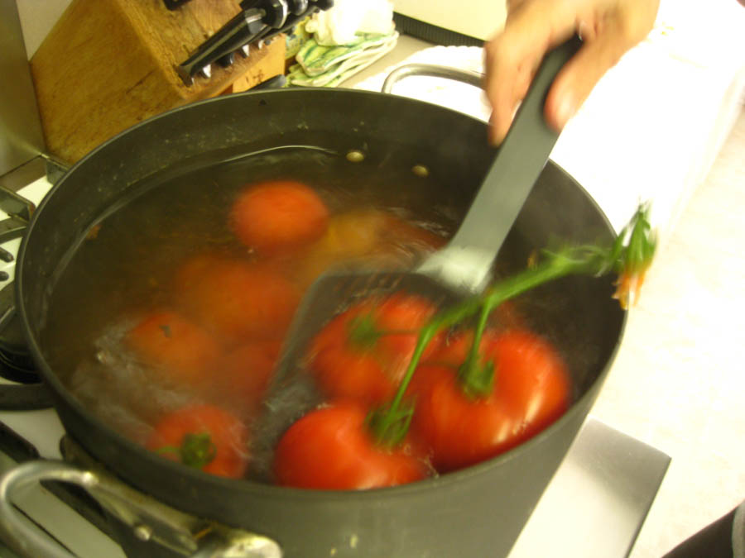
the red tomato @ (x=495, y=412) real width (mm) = 81
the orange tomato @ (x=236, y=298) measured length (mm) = 67
